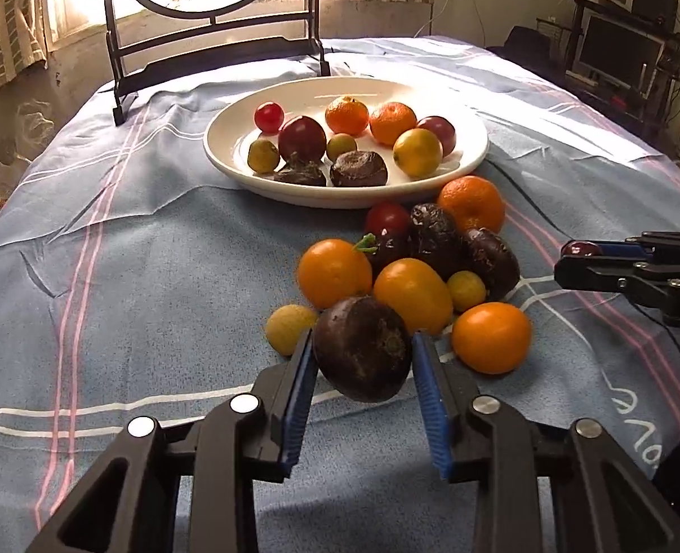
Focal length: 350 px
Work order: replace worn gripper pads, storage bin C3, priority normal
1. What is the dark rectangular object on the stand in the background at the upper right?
A monitor or TV screen
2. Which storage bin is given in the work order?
The storage bin is C3.
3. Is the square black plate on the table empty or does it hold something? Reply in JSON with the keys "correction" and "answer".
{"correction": "The plate is round and white, not square and black.", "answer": "It holds several small round fruits and some dark brown items."}
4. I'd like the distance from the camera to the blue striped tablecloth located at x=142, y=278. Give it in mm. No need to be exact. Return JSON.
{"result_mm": 204}
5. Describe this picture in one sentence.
A gripper holds a dark round item above a blue tablecloth with pink and white stripes, with a pile of small orange, yellow, red and dark produce and a white plate of more behind it.
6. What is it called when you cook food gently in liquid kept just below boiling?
Simmering
